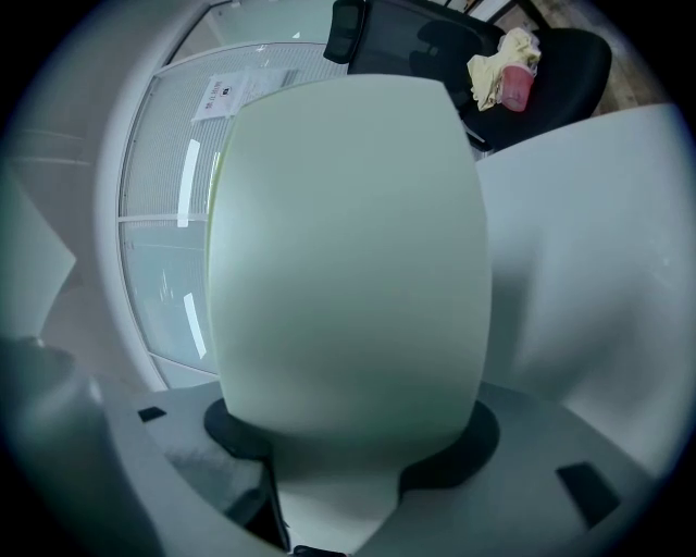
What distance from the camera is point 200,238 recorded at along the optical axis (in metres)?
0.635

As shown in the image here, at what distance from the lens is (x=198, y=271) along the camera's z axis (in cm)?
68.4

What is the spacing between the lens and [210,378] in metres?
0.890

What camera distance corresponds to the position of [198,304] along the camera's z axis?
0.736 metres
